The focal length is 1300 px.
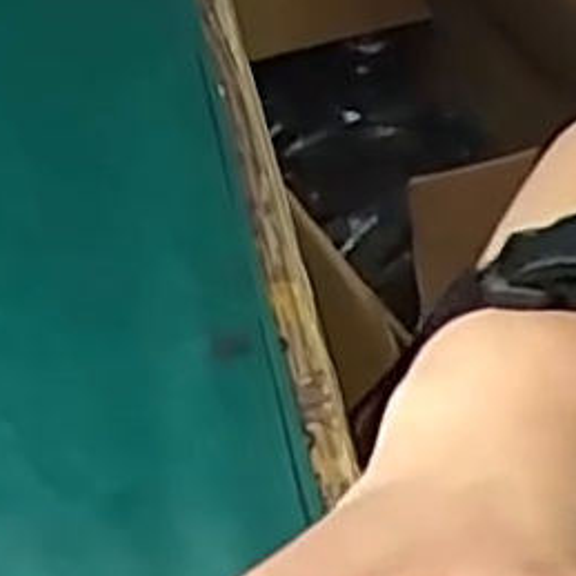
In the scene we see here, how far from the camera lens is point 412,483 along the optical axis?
213mm

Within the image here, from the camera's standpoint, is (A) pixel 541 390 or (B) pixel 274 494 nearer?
(A) pixel 541 390

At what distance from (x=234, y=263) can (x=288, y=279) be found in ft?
0.054

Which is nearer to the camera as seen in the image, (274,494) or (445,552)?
(445,552)

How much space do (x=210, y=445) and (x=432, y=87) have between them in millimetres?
1074

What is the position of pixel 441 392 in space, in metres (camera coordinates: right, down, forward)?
(0.028, 0.019, 0.236)

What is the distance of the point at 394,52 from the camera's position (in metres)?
1.352

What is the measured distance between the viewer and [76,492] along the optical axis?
1.073ft

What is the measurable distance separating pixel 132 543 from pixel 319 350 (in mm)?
80

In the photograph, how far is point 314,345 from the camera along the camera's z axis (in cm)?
36.7

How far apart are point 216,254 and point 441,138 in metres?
1.037

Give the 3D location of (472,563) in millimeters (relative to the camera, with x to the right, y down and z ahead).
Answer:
(24, 36, 170)

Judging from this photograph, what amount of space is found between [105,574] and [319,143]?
42.61 inches

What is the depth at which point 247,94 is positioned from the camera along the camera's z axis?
1.428ft

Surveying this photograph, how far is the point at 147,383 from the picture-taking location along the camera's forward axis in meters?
0.355

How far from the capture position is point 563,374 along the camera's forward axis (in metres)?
0.229

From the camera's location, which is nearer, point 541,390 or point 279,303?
point 541,390

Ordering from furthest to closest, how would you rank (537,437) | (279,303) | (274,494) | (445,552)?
1. (279,303)
2. (274,494)
3. (537,437)
4. (445,552)

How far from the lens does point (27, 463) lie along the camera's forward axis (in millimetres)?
334

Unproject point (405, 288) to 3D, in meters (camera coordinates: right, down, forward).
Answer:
(0.112, 0.000, 1.231)

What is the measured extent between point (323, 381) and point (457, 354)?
4.68 inches

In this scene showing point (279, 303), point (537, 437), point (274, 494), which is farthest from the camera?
point (279, 303)

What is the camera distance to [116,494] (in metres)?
0.327
